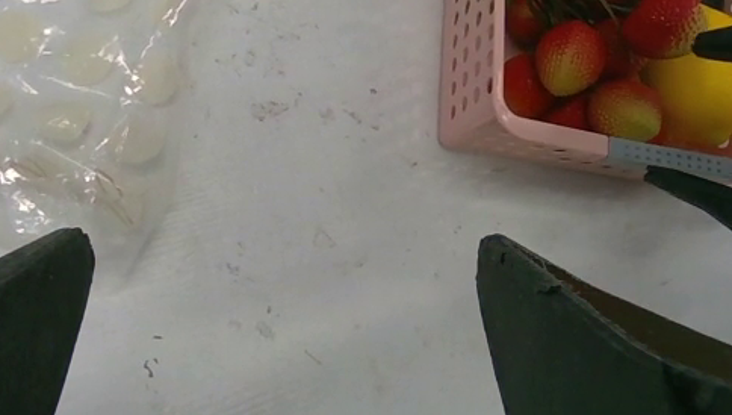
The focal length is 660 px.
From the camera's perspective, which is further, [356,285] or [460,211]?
[460,211]

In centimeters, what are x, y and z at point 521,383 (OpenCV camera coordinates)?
(2.8, 3.2, 12.4)

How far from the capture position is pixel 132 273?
333 mm

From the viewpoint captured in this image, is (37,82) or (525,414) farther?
(37,82)

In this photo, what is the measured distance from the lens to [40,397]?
0.118m

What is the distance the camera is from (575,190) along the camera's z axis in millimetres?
429

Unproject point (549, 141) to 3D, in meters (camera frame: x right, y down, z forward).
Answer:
(0.089, -0.033, 0.329)

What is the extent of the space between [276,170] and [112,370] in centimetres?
13.5

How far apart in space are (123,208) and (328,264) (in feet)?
0.380

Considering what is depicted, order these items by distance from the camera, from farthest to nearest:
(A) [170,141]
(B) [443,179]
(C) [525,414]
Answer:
(B) [443,179] → (A) [170,141] → (C) [525,414]

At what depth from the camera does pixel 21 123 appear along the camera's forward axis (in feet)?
1.064

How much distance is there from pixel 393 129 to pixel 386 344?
12.5 centimetres

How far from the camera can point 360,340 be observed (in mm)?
368

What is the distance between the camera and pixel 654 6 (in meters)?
0.340

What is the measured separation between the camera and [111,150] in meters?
0.337

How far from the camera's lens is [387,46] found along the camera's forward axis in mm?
401

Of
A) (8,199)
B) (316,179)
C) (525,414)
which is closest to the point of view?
(525,414)

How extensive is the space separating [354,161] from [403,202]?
0.122 ft

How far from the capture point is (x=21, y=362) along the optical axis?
0.110 metres

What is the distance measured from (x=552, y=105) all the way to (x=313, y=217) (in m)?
0.152

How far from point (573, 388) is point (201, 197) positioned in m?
0.279

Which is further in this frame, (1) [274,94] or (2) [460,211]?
(2) [460,211]

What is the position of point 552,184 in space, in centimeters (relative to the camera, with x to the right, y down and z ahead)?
(11.7, -1.5, 42.4)
